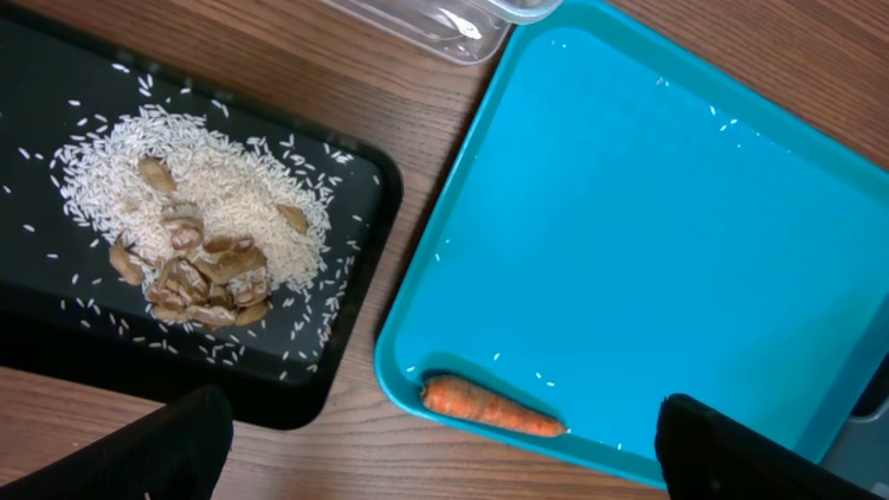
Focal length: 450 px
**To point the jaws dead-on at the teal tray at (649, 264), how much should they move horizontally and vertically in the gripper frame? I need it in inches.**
right 6.1 / down 3.4

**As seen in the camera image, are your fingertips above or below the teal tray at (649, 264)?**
below

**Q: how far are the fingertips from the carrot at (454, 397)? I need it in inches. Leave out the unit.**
9.1

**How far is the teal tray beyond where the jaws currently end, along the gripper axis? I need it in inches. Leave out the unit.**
9.1

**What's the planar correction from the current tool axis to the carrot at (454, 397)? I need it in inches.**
right 0.3 / down 6.2

